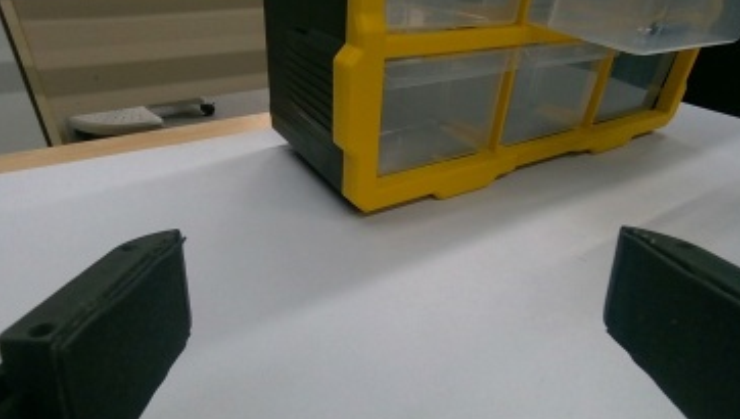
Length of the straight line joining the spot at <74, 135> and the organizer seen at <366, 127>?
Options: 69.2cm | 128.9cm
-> 128.9cm
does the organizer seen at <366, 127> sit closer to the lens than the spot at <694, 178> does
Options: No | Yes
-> Yes
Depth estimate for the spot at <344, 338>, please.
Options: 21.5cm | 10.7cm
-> 21.5cm
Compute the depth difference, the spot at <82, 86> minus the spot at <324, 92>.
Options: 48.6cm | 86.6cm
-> 86.6cm
